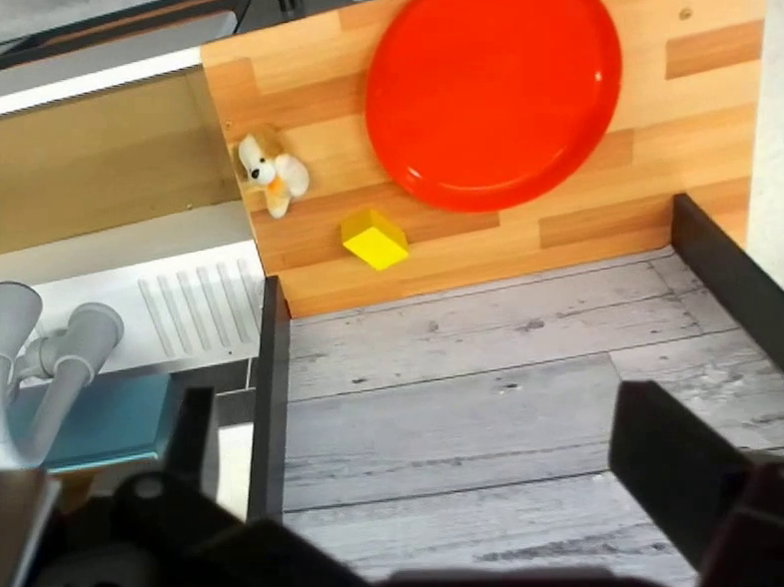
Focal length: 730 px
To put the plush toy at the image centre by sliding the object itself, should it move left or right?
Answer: Right
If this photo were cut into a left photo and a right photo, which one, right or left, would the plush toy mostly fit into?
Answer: Left
